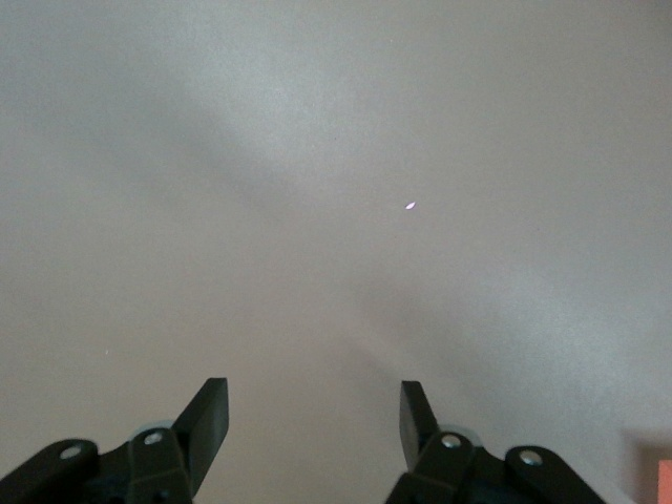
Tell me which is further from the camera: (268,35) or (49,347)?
(49,347)

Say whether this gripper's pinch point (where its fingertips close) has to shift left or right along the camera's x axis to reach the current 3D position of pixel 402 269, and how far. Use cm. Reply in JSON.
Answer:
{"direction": "right", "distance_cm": 6.6}

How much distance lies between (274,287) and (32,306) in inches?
9.65

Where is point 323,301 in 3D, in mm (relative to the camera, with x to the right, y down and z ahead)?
(-14, 41, 371)

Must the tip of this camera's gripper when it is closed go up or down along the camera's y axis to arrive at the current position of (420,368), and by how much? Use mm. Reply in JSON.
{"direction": "down", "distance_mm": 40}

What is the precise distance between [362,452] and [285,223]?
22.9 cm

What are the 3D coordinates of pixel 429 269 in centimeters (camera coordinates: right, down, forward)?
(8.0, 1.1, 36.0)

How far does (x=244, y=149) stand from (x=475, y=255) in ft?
0.734

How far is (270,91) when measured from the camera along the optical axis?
13.85 inches

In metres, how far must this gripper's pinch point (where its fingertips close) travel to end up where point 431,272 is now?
0.221

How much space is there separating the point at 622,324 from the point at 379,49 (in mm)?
316

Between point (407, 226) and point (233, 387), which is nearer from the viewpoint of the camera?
point (407, 226)

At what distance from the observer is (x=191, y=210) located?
371 millimetres

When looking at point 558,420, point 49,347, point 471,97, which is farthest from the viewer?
point 49,347

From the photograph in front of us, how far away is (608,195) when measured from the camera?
0.339 m

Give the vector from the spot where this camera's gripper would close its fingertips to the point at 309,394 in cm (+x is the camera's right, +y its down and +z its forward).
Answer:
(-1.8, 6.8, 22.0)

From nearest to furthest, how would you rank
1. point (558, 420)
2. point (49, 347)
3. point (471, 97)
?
point (471, 97) < point (558, 420) < point (49, 347)

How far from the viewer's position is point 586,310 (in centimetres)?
35.2

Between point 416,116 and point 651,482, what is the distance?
0.390 meters

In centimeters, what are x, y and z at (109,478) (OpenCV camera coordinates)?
(-5.8, 5.6, 10.2)

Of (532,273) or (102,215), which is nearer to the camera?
(532,273)

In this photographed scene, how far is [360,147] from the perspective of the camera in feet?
1.153

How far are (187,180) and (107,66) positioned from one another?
4.83 inches

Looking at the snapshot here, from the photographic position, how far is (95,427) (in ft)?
1.338

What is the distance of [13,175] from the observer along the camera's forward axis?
1.250 ft

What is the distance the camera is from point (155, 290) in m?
0.384

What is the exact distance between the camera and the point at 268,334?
380mm
